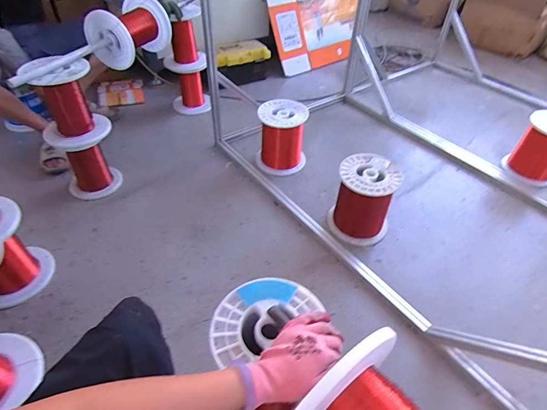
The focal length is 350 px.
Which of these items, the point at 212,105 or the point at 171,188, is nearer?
the point at 171,188

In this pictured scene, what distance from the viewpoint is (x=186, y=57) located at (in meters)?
1.778

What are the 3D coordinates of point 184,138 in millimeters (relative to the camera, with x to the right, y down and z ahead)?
(-395, -297, 1555)

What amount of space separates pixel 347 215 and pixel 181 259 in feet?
1.833

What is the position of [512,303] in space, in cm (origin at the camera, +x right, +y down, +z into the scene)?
(71.4, 29.4, 104.5)

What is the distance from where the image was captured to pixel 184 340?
943 mm

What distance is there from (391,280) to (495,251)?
0.405 m

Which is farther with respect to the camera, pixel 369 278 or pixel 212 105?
pixel 212 105

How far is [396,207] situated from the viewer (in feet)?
4.283

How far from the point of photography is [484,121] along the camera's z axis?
69.37 inches

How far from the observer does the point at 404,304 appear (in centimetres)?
103.4

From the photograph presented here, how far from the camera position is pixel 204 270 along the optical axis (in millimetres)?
1091

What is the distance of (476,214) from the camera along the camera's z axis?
1.311 meters

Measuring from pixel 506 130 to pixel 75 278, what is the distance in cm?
193.0

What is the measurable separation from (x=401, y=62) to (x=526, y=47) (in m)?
0.870

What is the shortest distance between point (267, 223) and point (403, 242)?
471 mm

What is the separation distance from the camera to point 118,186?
1.365m

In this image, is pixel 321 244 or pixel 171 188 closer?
pixel 321 244

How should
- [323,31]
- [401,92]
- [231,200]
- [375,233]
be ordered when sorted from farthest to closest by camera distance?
1. [323,31]
2. [401,92]
3. [231,200]
4. [375,233]

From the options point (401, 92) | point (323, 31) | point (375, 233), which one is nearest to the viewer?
point (375, 233)

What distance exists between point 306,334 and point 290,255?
654mm

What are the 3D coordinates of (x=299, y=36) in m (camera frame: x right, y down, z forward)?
(0.147, -0.962, 1.995)

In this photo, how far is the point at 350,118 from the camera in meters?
1.745
